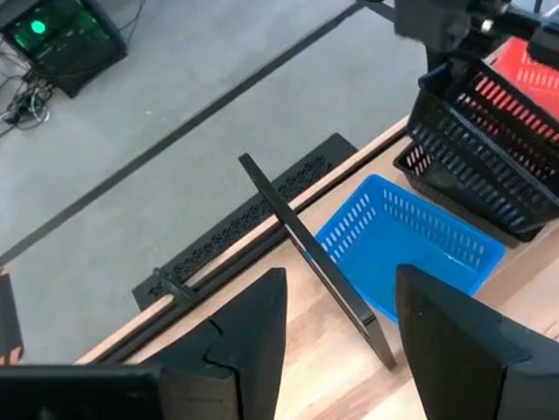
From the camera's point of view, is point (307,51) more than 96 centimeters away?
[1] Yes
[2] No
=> 1
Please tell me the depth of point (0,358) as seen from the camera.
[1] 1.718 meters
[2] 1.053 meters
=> 1
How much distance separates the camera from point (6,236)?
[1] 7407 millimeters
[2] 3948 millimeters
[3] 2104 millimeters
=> 3
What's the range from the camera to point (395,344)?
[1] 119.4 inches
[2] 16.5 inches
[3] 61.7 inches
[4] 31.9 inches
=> 2
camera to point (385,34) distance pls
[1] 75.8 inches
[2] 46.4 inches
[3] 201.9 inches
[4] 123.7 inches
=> 1
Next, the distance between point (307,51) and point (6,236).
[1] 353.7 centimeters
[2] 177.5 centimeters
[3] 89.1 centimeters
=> 2
